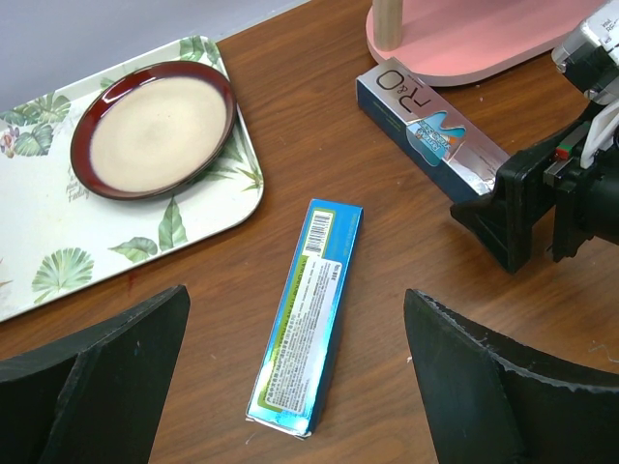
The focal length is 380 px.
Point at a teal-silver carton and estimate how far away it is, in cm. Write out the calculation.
Pixel: (293, 381)
Edge pixels: (278, 429), (346, 204)
Span in pixels = sqrt((346 - 278)**2 + (429 - 204)**2) = 235 px
True span ~ 18.6 cm
Depth = focal length * true span / span in pixels = 380 * 18.6 / 235 = 30.1 cm
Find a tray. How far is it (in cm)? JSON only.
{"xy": [68, 239], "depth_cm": 41.5}
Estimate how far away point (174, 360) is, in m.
0.13
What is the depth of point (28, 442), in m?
0.07
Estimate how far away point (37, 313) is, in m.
0.39
